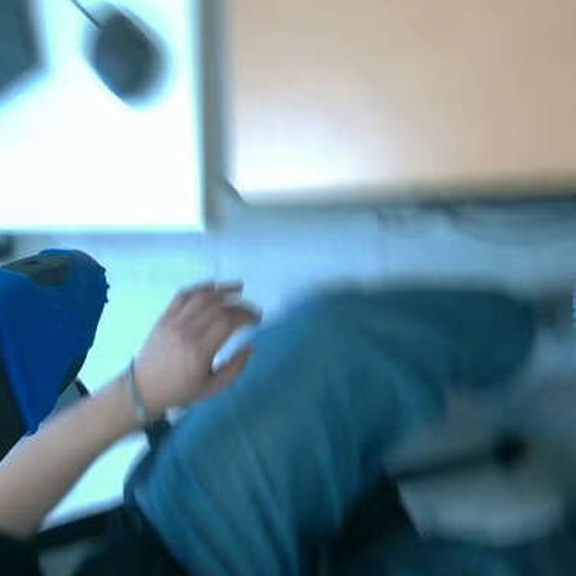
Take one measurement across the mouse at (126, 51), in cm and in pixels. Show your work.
Real span ≈ 5.8 cm
Edge pixels: (101, 77), (146, 32)
Apparent span = √((146 - 101)² + (77 - 32)²) = 64 px
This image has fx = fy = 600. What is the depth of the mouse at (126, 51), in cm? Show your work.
Depth = focal length · real span / apparent span = 600 · 5.8 / 64 = 54.4 cm
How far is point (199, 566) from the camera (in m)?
0.629
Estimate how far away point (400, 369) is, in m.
0.707
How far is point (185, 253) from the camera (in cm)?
148.6
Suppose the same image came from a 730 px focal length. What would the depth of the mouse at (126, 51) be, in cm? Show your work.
Depth = focal length · real span / apparent span = 730 · 5.8 / 64 = 66.2 cm
